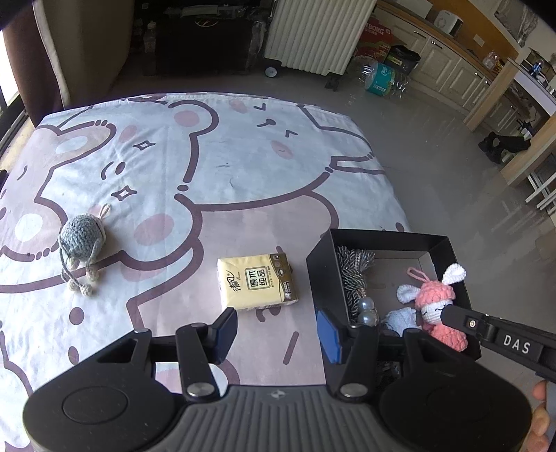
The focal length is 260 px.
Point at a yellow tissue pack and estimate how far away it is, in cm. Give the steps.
Position in the image: (255, 282)
Endpoints: (219, 285), (292, 279)
Span in pixels = sqrt((292 - 219)**2 + (285 - 279)**2) = 73 px
Real span ~ 7.4 cm
Depth = focal length * real span / span in pixels = 260 * 7.4 / 73 = 26.4 cm
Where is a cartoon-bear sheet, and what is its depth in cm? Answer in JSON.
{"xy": [215, 163], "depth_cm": 35.1}
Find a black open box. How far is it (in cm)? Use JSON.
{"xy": [321, 257], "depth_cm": 27.1}
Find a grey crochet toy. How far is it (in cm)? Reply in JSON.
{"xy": [81, 238], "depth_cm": 20.9}
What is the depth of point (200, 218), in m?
0.303
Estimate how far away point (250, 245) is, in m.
0.302
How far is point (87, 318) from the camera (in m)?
0.217
